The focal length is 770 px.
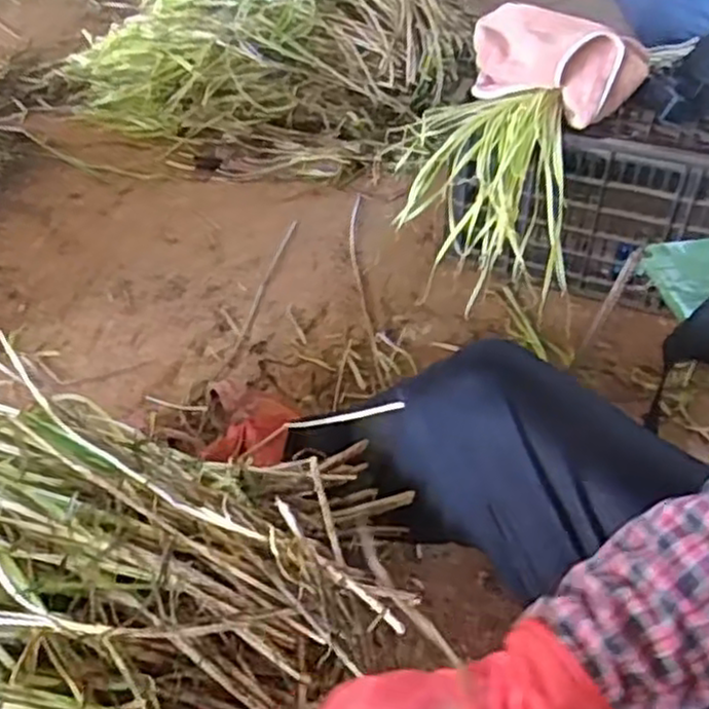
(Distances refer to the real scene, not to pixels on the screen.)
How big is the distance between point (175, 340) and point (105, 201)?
0.401m

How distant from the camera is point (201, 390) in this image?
106.2cm

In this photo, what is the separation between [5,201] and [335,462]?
3.188ft

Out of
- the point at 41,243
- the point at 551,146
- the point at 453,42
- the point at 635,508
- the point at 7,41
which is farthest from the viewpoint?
the point at 7,41

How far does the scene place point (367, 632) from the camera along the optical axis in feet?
1.860

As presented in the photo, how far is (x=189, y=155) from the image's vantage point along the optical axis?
4.813 ft

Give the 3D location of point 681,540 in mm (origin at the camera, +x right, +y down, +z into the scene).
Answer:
(176, 100, 415)

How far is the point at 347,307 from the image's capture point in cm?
118.5

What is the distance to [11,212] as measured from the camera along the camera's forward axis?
1360mm

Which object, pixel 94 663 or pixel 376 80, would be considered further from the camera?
pixel 376 80

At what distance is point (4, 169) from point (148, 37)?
0.421 m

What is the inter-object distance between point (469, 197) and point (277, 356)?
37.8 cm

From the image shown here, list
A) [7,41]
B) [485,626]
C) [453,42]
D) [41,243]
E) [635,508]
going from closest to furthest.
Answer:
[635,508] → [485,626] → [41,243] → [453,42] → [7,41]

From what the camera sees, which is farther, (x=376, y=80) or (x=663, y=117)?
(x=376, y=80)

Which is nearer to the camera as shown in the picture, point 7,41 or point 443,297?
point 443,297

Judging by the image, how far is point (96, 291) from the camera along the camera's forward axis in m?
1.210

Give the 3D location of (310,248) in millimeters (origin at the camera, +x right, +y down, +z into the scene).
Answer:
(-72, -177, 1269)

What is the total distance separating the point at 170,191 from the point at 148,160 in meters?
0.115

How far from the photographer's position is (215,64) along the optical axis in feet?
5.030

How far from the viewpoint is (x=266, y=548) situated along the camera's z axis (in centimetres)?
58.8

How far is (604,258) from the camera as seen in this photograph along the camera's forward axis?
113.8cm

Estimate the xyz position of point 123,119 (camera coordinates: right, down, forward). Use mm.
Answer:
(-466, -474, 1542)

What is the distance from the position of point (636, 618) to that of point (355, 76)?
1.293 metres
